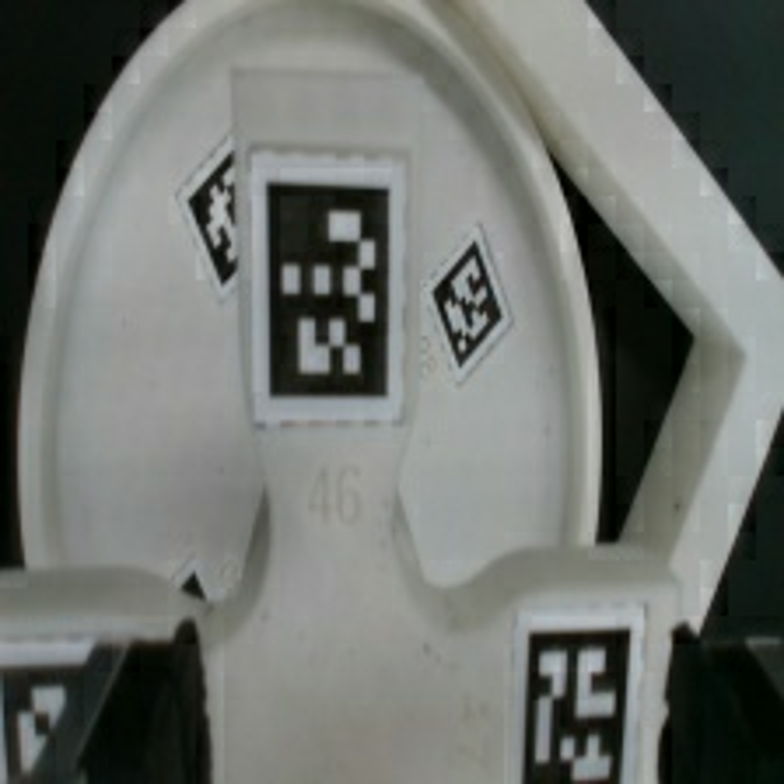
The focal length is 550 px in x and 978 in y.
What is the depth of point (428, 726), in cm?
10.3
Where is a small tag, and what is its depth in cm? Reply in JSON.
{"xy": [467, 302], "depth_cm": 21.0}
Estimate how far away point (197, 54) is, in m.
0.18
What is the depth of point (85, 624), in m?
0.09
